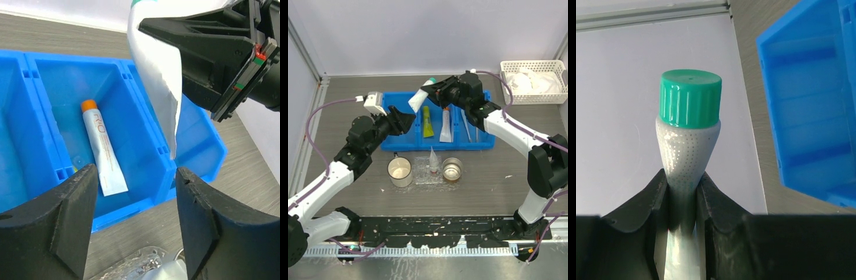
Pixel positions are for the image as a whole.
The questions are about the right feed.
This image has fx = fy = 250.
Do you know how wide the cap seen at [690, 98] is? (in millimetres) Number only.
25
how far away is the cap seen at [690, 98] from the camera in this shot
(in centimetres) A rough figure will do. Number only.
10
